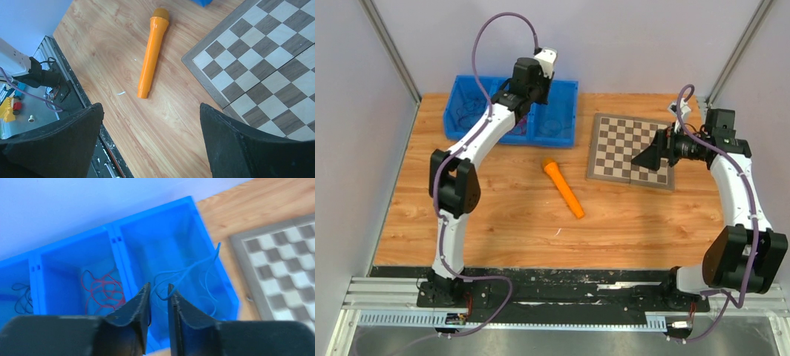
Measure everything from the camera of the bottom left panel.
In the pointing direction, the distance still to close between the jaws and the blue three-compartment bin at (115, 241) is 5 inches.
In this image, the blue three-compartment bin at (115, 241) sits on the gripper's left.
